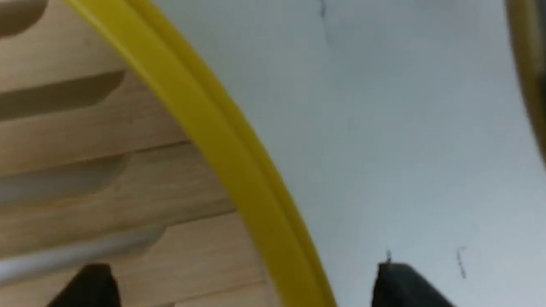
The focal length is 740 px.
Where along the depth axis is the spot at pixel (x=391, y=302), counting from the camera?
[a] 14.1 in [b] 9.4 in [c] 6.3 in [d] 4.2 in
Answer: d
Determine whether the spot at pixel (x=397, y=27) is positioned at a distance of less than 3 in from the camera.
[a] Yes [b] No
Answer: b
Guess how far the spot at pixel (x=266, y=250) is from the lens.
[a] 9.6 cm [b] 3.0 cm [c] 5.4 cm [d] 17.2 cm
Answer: a
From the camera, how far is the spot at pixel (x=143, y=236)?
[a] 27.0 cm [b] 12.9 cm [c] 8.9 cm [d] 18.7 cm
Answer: b
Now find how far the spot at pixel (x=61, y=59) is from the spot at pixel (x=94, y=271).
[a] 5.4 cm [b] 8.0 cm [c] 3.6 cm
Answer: c
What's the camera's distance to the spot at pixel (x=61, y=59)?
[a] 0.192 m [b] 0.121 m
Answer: b
